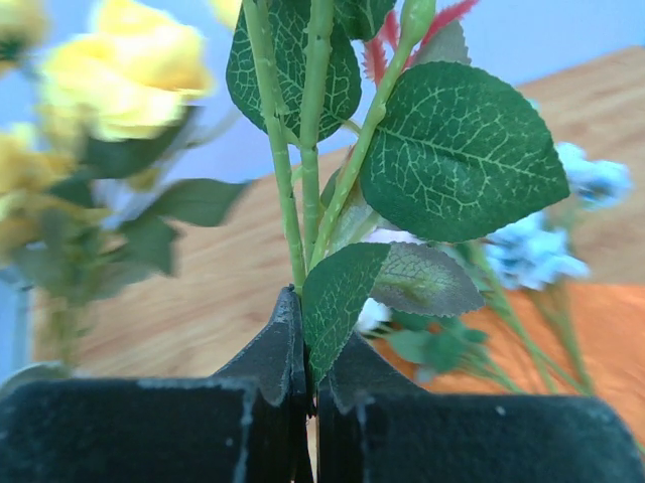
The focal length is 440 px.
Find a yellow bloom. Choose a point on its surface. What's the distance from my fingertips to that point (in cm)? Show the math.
Where the fingertips would meet: at (312, 296), depth ~ 14.9 cm
Yellow bloom: at (125, 74), depth ~ 17.6 cm
Ahead = object depth - fingertip depth = 17.6 - 14.9 = 2.7 cm
Right of the fingertips ~ -7.6 cm
Down from the fingertips ~ -8.7 cm
Straight-line distance = sqrt(ahead**2 + right**2 + down**2) = sqrt(2.7**2 + (-7.6)**2 + (-8.7)**2) = 11.9 cm
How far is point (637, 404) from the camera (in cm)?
43.3
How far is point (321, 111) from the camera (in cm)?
10.0
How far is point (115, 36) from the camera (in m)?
0.176
